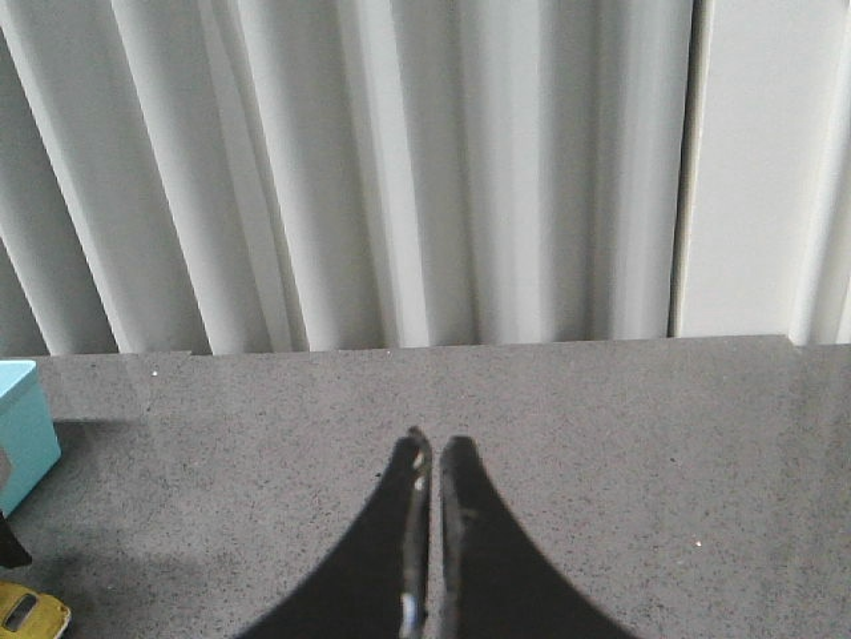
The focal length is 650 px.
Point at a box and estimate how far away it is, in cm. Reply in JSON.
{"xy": [28, 435], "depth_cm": 59.4}
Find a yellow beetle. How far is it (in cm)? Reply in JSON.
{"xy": [33, 615], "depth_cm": 45.1}
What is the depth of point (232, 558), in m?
0.51
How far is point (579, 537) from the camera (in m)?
0.49
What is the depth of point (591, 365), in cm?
68.6
